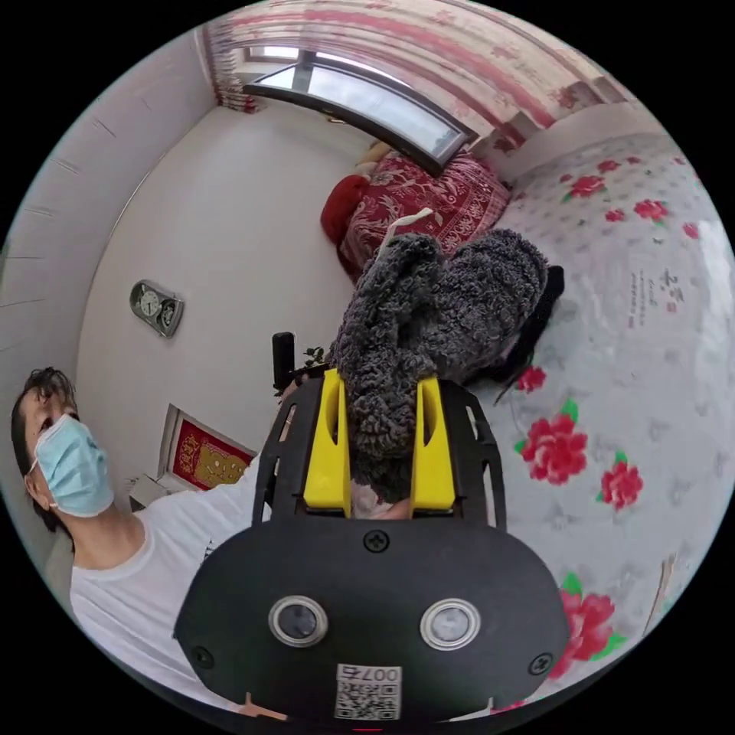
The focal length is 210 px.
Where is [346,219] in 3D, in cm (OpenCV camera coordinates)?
(-14.1, -89.7, 106.1)

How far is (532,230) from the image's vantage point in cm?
65.4

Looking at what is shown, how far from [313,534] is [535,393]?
58.3cm

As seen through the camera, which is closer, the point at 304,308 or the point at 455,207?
the point at 455,207

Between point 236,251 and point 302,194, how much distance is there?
0.598 meters

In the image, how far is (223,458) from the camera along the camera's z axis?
152.7cm

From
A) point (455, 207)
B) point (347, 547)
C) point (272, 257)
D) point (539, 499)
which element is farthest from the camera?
point (272, 257)

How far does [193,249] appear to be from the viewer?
1029 millimetres

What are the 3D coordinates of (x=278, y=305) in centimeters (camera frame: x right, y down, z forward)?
(-62.0, -46.1, 132.6)

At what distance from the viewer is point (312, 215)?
1212mm

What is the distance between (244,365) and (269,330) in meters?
0.304

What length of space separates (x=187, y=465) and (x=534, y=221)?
297.3 centimetres

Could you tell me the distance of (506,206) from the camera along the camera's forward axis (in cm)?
88.8

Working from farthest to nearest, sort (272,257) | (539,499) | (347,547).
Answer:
(272,257) > (539,499) > (347,547)

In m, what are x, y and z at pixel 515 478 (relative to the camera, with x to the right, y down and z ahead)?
(0.325, 0.235, 0.385)

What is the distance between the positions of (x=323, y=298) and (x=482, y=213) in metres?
1.136

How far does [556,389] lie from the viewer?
396mm

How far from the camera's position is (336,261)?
1358 millimetres

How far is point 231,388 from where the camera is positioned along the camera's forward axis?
1361 millimetres

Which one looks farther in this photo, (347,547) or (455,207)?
(455,207)

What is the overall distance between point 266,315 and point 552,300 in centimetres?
150.6

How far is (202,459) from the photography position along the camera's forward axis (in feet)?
4.865
